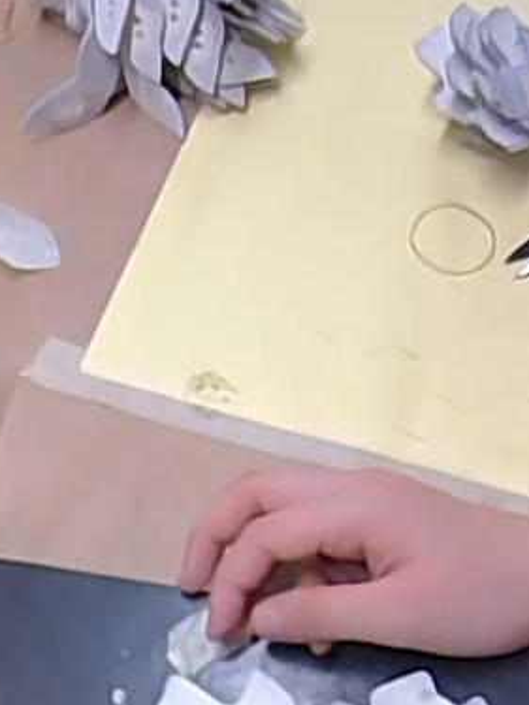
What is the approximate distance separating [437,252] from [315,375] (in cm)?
8.5

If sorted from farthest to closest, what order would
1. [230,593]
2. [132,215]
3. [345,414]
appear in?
[132,215] → [345,414] → [230,593]

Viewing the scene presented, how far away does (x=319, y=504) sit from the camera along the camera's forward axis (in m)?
0.412

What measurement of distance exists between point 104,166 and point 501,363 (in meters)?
0.222

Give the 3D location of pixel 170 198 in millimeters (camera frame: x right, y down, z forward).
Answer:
(-46, -76, 548)

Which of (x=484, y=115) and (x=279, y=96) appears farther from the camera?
(x=279, y=96)

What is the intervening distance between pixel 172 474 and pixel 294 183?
15.9 centimetres

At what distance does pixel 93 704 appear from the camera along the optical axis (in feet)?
1.397

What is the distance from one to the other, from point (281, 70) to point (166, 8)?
0.217ft

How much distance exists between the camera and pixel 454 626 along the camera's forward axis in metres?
0.388

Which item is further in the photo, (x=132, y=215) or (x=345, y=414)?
(x=132, y=215)

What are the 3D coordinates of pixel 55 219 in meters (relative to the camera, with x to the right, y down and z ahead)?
(-0.101, -0.065, 0.548)

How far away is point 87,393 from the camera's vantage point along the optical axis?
50.8 cm

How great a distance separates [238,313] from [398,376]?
0.266 ft

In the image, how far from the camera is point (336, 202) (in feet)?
1.772

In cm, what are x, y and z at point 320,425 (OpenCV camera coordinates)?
(2.5, 3.2, 49.0)

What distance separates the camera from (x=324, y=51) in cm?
58.0

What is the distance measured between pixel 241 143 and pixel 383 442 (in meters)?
0.178

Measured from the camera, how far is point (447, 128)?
1.775 feet

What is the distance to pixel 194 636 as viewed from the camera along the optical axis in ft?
1.413

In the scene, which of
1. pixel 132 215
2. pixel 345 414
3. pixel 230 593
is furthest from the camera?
pixel 132 215

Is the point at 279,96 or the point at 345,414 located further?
the point at 279,96

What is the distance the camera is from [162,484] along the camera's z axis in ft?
1.592
